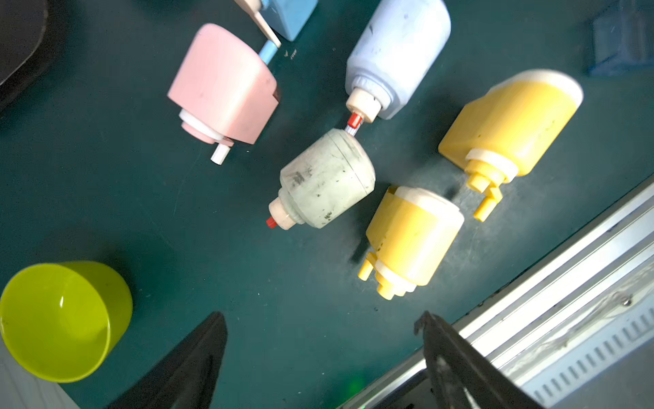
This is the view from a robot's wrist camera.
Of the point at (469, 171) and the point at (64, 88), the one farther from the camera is the point at (64, 88).
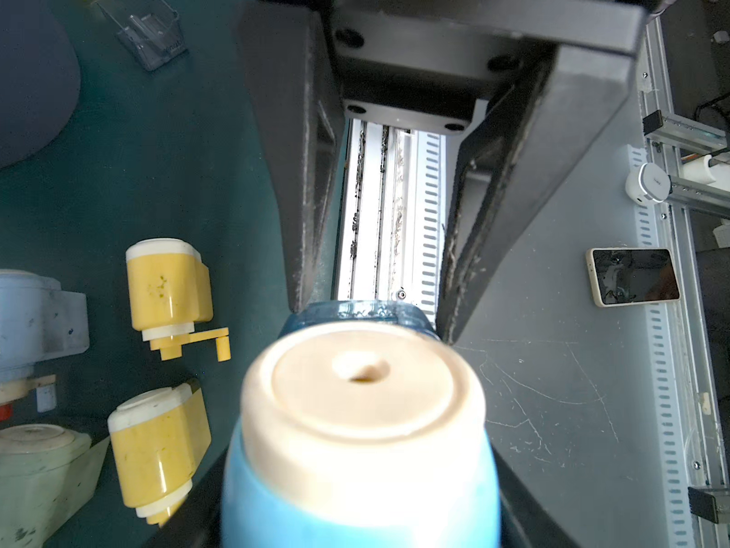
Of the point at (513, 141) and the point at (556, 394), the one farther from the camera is the point at (556, 394).
